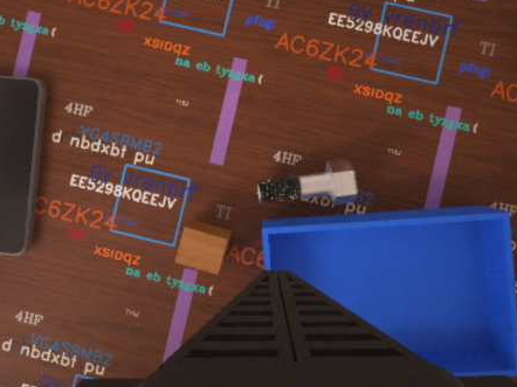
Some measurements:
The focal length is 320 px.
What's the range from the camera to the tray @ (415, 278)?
About 27.1cm from the camera.
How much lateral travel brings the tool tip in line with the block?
That's 4.8cm left.
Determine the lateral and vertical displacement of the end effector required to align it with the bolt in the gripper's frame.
3.8cm right and 3.0cm up.
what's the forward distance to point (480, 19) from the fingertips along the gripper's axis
Something like 13.3cm.
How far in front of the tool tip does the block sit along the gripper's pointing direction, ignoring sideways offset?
11.7cm from the fingertips.
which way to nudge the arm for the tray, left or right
Confirmed: right.
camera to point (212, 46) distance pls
Around 28.1cm.
